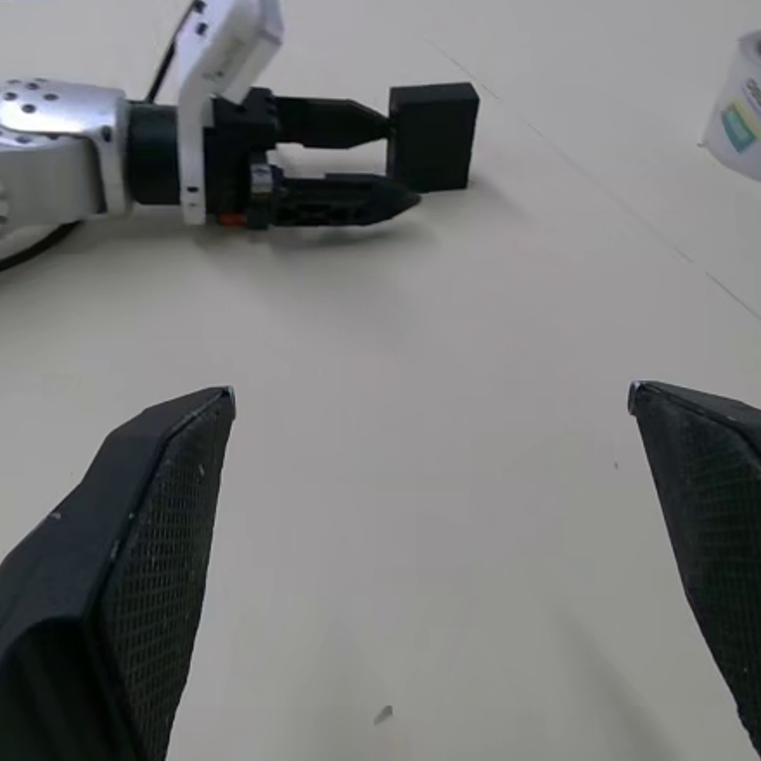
Q: Set the gripper width for the box: how wide is it?
A: 4.5 cm
Q: Let me know the depth of the box.
A: 35.7 cm
